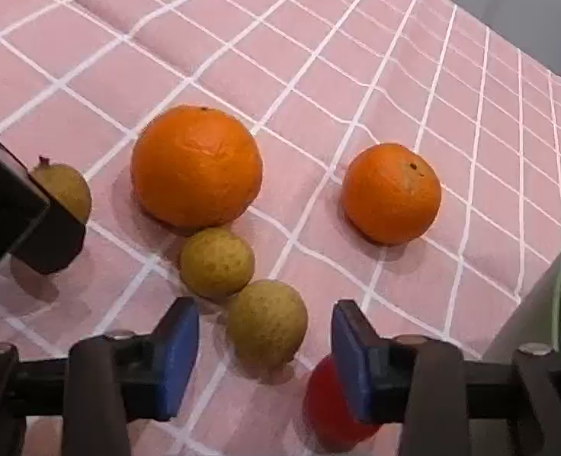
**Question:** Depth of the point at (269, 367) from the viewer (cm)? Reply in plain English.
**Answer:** In this image, the depth of the point at (269, 367) is roughly 18.1 cm.

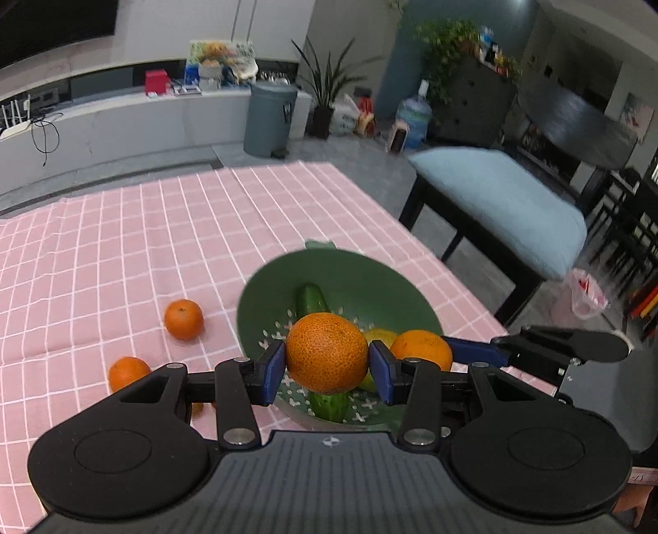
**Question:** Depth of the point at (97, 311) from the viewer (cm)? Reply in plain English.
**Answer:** In this image, the depth of the point at (97, 311) is roughly 28.6 cm.

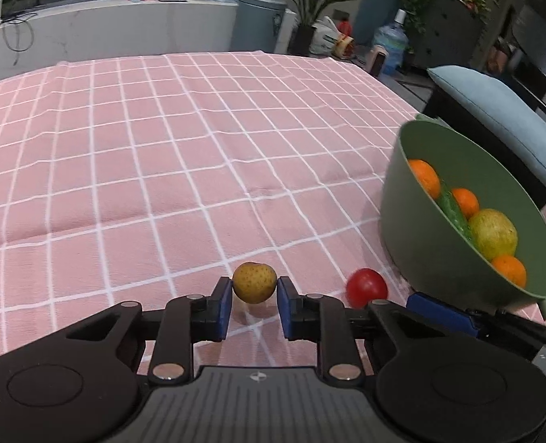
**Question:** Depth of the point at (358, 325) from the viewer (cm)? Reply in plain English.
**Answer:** In this image, the depth of the point at (358, 325) is roughly 9.5 cm.

